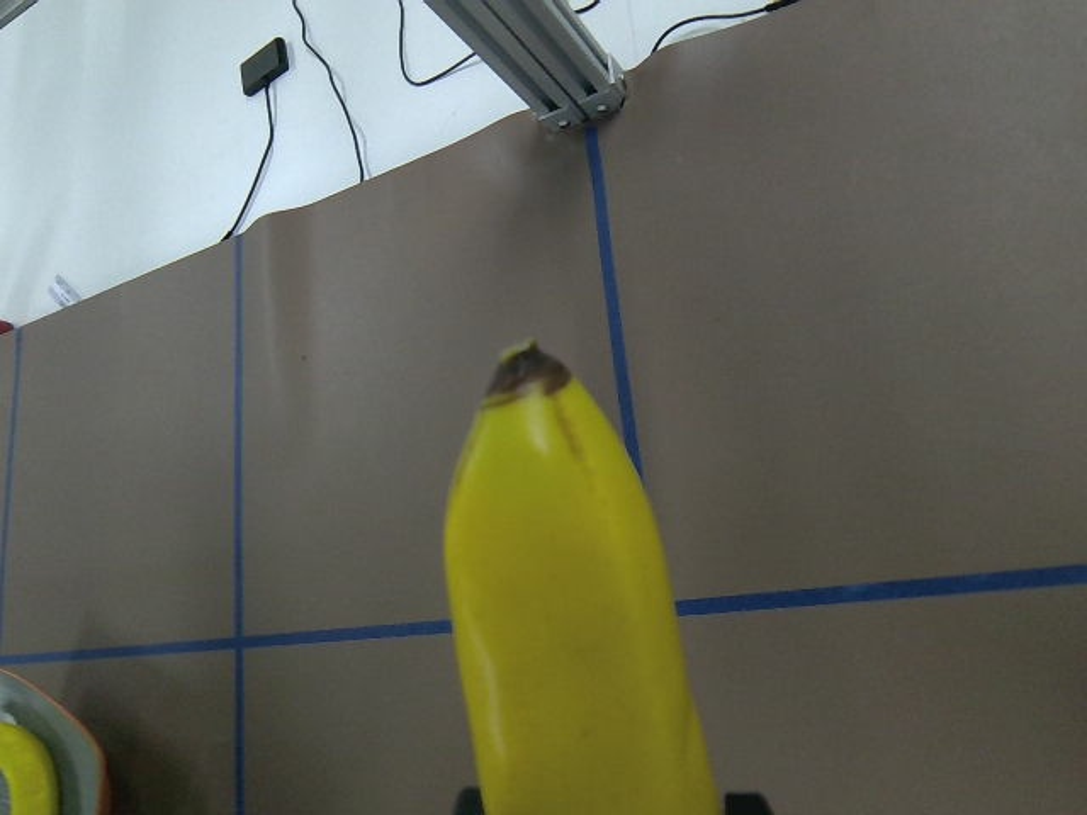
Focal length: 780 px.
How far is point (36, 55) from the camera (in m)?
1.322
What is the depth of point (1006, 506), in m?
0.428
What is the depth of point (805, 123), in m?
0.521
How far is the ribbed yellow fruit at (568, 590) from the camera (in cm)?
12.5
